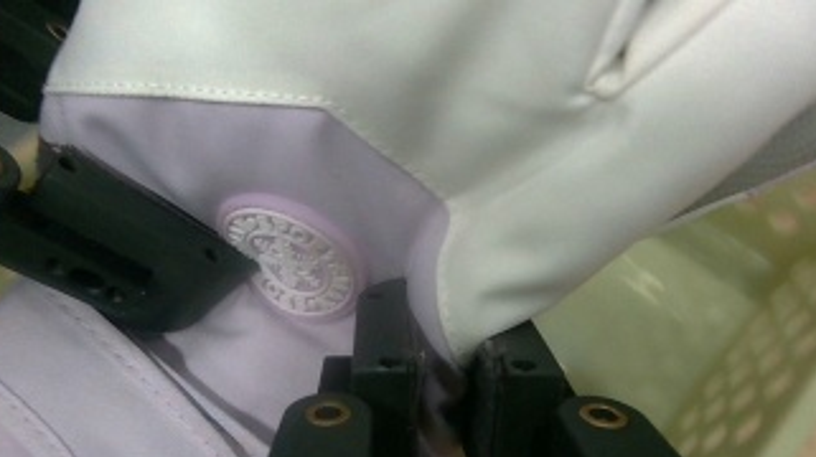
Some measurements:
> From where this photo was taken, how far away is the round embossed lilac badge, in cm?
9.1 cm
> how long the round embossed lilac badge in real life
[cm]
2.5 cm
